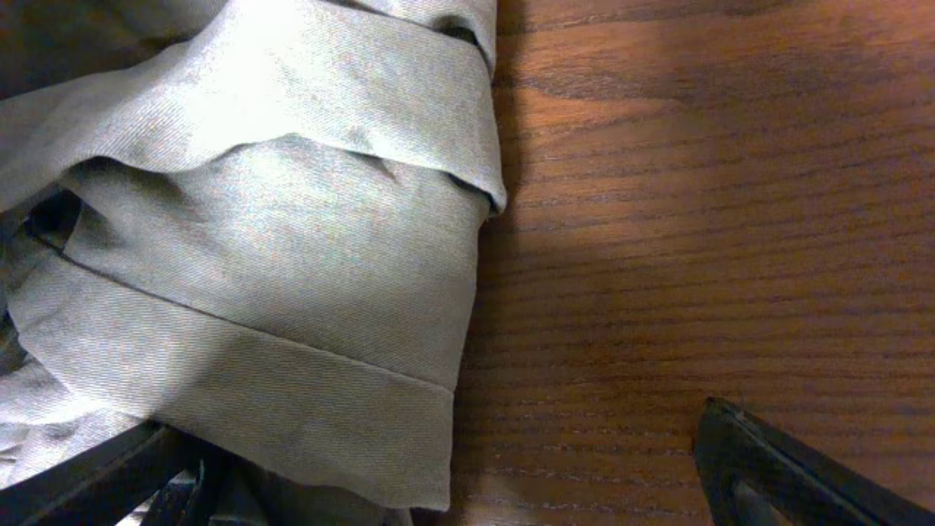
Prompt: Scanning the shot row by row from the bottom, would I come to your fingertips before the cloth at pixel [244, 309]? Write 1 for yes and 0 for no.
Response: 1

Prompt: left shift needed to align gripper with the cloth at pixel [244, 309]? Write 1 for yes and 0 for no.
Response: 1

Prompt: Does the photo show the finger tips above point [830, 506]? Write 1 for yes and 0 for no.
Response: 1

